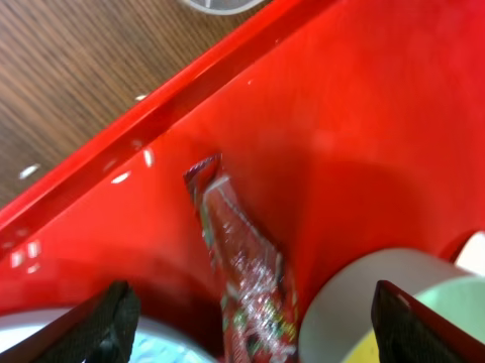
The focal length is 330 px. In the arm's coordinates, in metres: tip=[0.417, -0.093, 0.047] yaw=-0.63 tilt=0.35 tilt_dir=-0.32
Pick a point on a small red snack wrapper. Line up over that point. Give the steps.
Small red snack wrapper: at (251, 268)
Where the gripper would land: (216, 226)
Error right in the image: about 0.014 m
Error up in the image: about -0.019 m
Image right, in the arm's axes = (cos(yaw), sin(yaw)) = (cos(-0.63), sin(-0.63)) = (0.808, -0.589)
Image up, in the arm's axes = (-sin(yaw), cos(yaw)) = (0.589, 0.808)
Move = error right * image right + error up * image up = 0.014 * (0.808, -0.589) + (-0.019) * (0.589, 0.808) = (0.000, -0.024) m
Goal = tip + move = (0.417, -0.093) + (0.000, -0.024) = (0.417, -0.117) m
Length of the move = sqrt(0.000^2 + (-0.024)^2) = 0.024 m
Lined up before moving (within 0.02 m)? 0.024 >= 0.02, so no
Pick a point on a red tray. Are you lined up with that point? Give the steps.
Red tray: at (377, 106)
Where the gripper would land: (216, 226)
Error right in the image: about 0.082 m
Error up in the image: about 0.045 m
Image right, in the arm's axes = (cos(yaw), sin(yaw)) = (cos(-0.63), sin(-0.63)) = (0.808, -0.589)
Image up, in the arm's axes = (-sin(yaw), cos(yaw)) = (0.589, 0.808)
Move = error right * image right + error up * image up = 0.082 * (0.808, -0.589) + 0.045 * (0.589, 0.808) = (0.093, -0.012) m
Goal = tip + move = (0.417, -0.093) + (0.093, -0.012) = (0.510, -0.105) m
Length of the move = sqrt(0.093^2 + (-0.012)^2) = 0.094 m
Lined up (within 0.02 m)? 0.094 >= 0.02, so no
